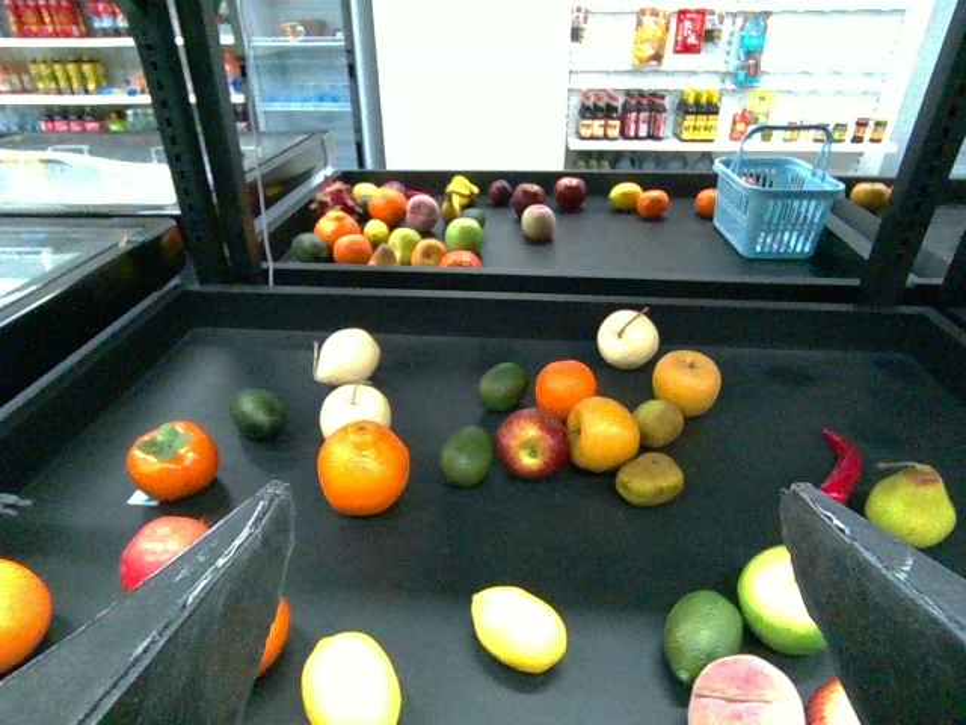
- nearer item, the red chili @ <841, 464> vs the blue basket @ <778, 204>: the red chili
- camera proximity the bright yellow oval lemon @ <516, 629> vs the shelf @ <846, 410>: the bright yellow oval lemon
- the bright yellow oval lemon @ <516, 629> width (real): 0.059 metres
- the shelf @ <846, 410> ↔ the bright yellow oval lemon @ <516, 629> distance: 0.608 metres
